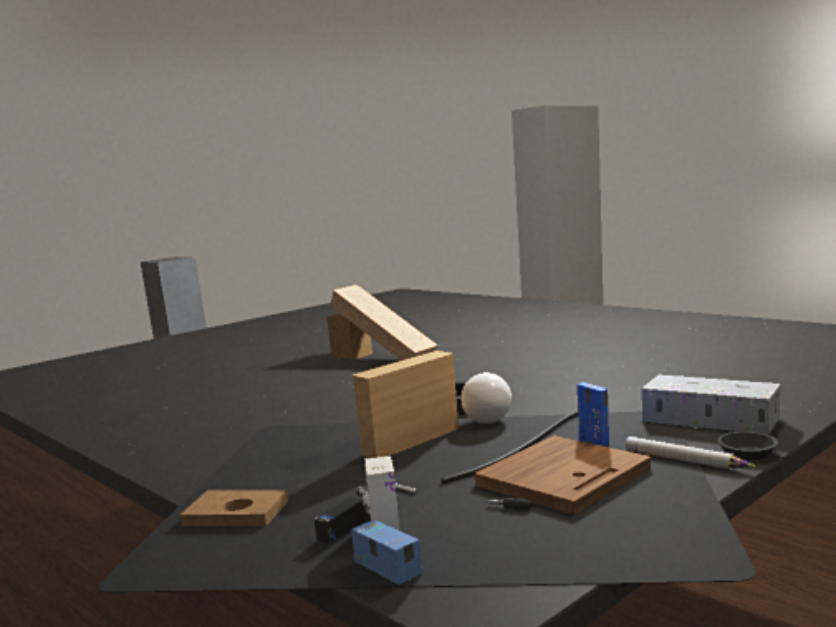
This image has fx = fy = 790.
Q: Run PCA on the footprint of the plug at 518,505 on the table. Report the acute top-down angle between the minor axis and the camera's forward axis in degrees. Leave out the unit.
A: 23
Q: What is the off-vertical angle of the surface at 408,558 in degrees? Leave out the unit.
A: 0
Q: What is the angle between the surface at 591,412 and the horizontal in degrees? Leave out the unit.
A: 90
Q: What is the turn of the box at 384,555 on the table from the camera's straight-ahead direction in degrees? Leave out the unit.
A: 39
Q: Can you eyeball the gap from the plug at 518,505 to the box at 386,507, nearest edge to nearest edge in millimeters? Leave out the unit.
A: 92
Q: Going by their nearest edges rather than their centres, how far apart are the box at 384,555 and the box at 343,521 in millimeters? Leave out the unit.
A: 49
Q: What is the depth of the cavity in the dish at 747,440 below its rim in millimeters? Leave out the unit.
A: 12
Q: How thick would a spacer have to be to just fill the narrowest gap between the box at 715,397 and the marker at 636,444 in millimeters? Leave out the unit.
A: 95
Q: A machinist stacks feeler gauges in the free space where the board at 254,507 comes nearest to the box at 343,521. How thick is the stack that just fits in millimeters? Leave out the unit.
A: 71
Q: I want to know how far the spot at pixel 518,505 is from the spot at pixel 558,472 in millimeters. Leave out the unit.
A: 75
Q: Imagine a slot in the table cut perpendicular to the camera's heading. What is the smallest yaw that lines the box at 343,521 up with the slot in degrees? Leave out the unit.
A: 56
